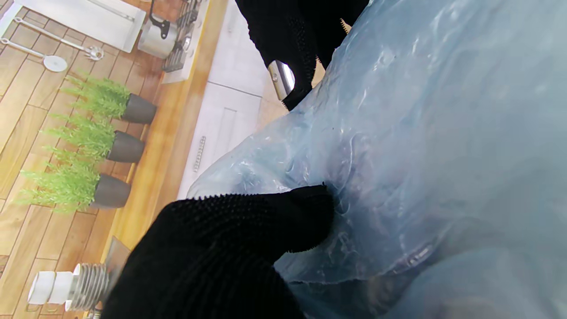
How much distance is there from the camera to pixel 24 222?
0.335m

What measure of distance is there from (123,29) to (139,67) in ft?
0.274

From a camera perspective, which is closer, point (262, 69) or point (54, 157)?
point (54, 157)

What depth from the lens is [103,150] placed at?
16.37 inches

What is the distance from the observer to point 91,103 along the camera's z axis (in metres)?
0.418

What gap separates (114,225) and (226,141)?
0.840 ft

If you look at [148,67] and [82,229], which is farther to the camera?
[148,67]

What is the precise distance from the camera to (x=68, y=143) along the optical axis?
0.388 meters

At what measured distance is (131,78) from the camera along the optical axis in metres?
0.466

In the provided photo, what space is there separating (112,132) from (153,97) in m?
0.104

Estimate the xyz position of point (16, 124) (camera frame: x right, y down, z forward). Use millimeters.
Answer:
(-392, -65, 356)

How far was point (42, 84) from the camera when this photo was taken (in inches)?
15.17

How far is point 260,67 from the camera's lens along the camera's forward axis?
59.1 centimetres

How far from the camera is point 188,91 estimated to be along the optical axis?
0.519 m

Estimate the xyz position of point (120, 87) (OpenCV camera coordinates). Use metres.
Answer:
(-0.293, -0.150, 0.451)

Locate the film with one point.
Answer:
(420, 154)

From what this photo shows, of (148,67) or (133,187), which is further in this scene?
(148,67)

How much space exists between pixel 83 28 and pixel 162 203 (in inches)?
13.85
